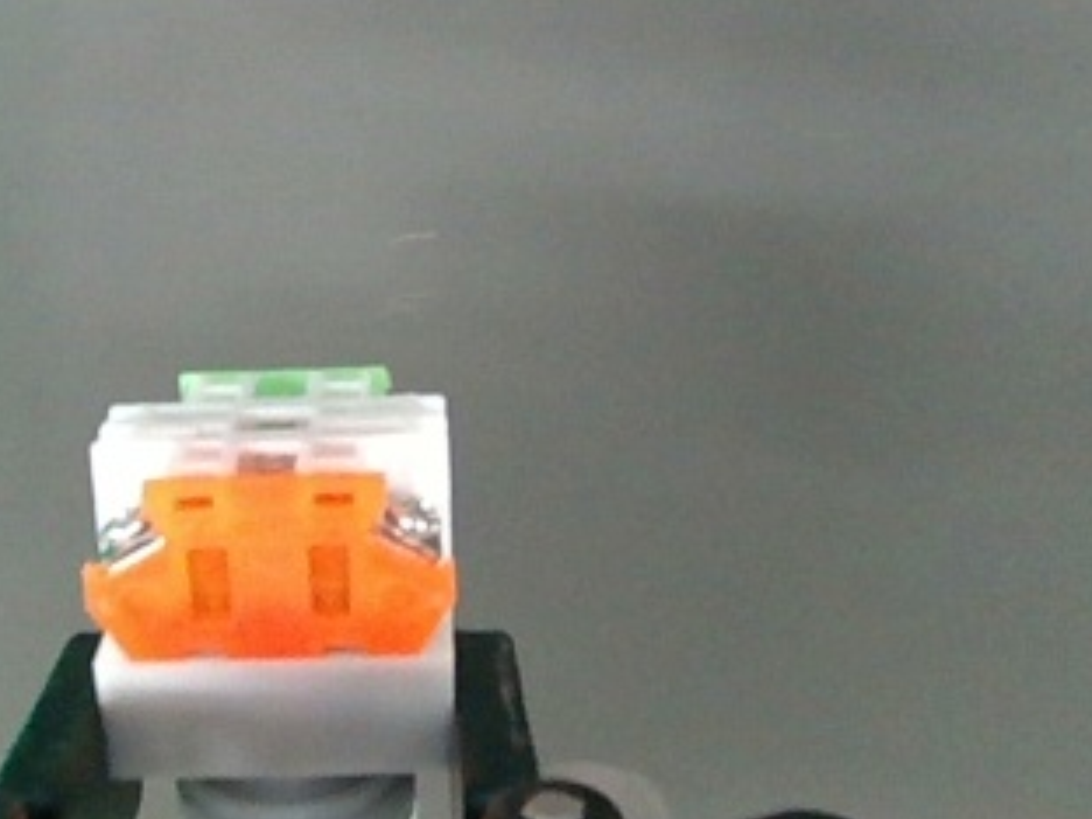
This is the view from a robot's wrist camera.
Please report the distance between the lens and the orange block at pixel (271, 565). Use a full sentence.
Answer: Measured from the camera, the orange block at pixel (271, 565) is 137 millimeters away.
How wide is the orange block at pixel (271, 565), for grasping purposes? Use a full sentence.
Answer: A grasp on the orange block at pixel (271, 565) requires a jaw opening of about 19 millimeters.
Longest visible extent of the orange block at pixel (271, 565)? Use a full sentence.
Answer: The overall length of the orange block at pixel (271, 565) works out to 38 millimeters.
